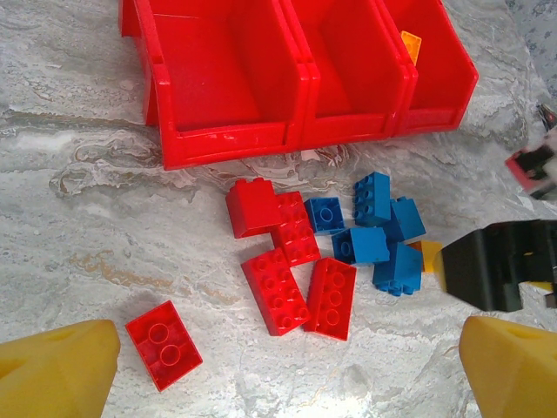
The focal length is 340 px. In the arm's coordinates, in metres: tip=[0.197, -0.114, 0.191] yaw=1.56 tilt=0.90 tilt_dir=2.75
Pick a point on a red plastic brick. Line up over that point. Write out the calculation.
Red plastic brick: pixel (159, 335)
Where the gripper would land: (187, 339)
Offset right in the picture ≈ -0.018 m
Offset up in the picture ≈ 0.003 m
Picture right, in the arm's axes = (cos(yaw), sin(yaw)) = (cos(1.56), sin(1.56)) = (0.011, 1.000)
Picture up, in the arm's axes = (-sin(yaw), cos(yaw)) = (-1.000, 0.011)
Move = offset right × picture right + offset up × picture up = -0.018 × (0.011, 1.000) + 0.003 × (-1.000, 0.011) = (-0.003, -0.018) m
New position = tip + move = (0.197, -0.114) + (-0.003, -0.018) = (0.194, -0.132) m
Distance to move = √((-0.003)² + (-0.018)²) = 0.018 m
Lined up before the move (within 0.02 m)? 0.018 < 0.02, so yes
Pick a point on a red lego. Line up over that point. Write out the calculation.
Red lego: pixel (333, 278)
Where the gripper would land: (187, 339)
Offset right in the picture ≈ 0.121 m
Offset up in the picture ≈ 0.051 m
Picture right, in the arm's axes = (cos(yaw), sin(yaw)) = (cos(1.56), sin(1.56)) = (0.011, 1.000)
Picture up, in the arm's axes = (-sin(yaw), cos(yaw)) = (-1.000, 0.011)
Move = offset right × picture right + offset up × picture up = 0.121 × (0.011, 1.000) + 0.051 × (-1.000, 0.011) = (-0.050, 0.122) m
New position = tip + move = (0.197, -0.114) + (-0.050, 0.122) = (0.147, 0.008) m
Distance to move = √((-0.050)² + 0.122²) = 0.132 m
Lined up before the move (within 0.02 m)? 0.132 ≥ 0.02, so no
